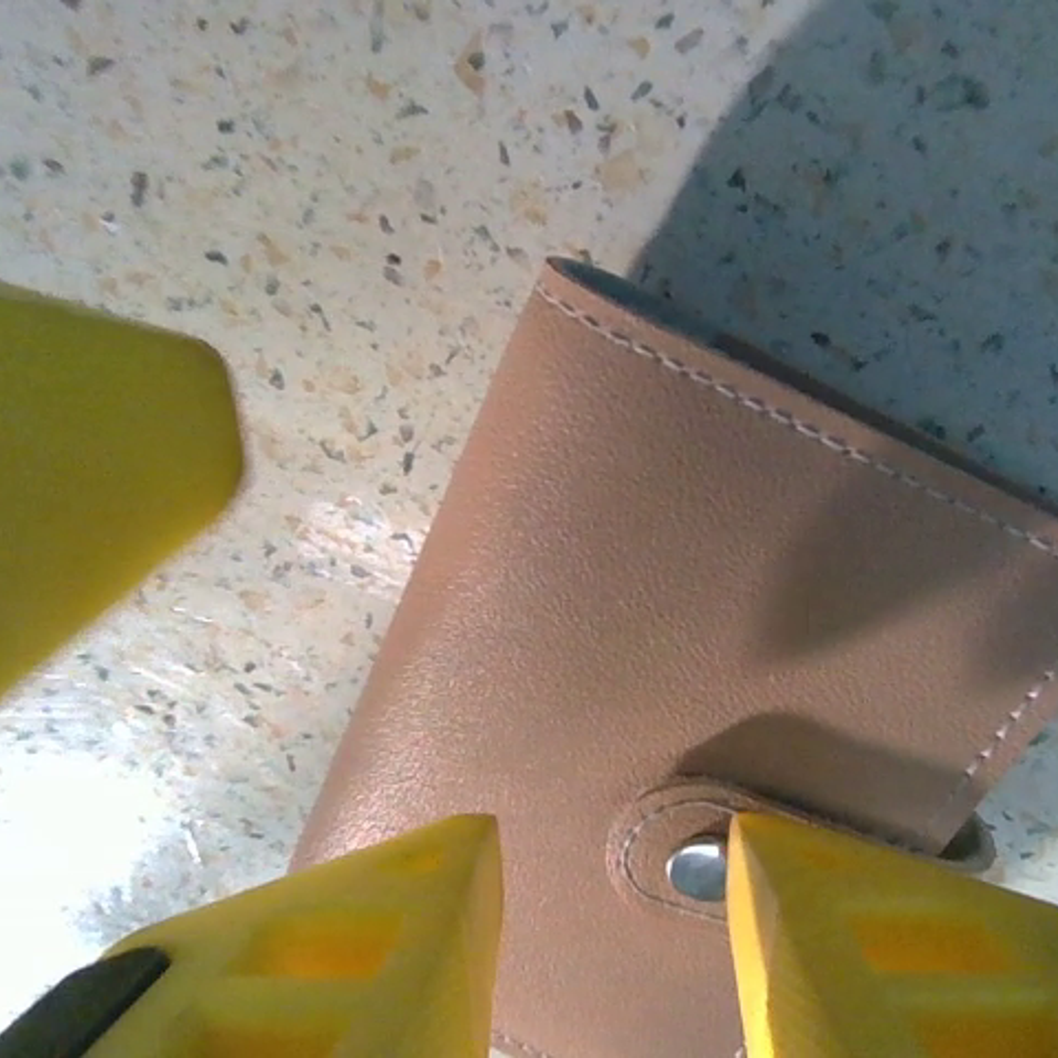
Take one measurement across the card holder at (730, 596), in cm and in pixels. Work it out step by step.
Actual span: about 6.9 cm
Edge pixels: (408, 585), (922, 852)
Span in pixels = sqrt((922 - 408)^2 + (852 - 585)^2) = 579 px
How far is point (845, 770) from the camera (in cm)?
9.8
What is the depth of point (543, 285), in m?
0.089
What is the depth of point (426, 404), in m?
0.113
